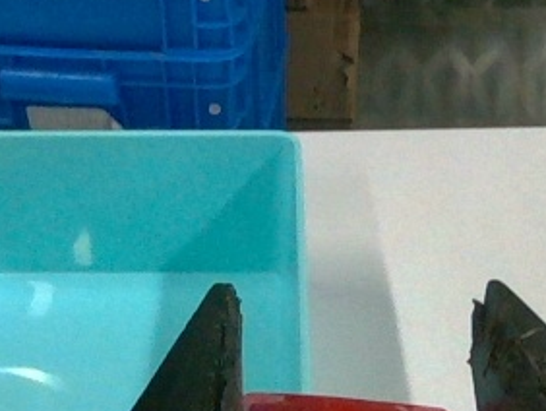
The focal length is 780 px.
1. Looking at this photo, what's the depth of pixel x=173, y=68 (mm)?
It's 651 millimeters away.
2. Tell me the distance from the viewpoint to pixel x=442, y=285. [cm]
Maybe 48.6 centimeters.
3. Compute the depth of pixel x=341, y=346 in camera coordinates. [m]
0.444 meters.
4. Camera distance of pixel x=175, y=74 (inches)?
25.7 inches, roughly.
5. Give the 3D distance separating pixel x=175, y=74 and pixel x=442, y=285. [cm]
Estimated: 29.8 centimeters.
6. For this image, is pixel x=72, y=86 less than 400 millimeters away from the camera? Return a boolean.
False
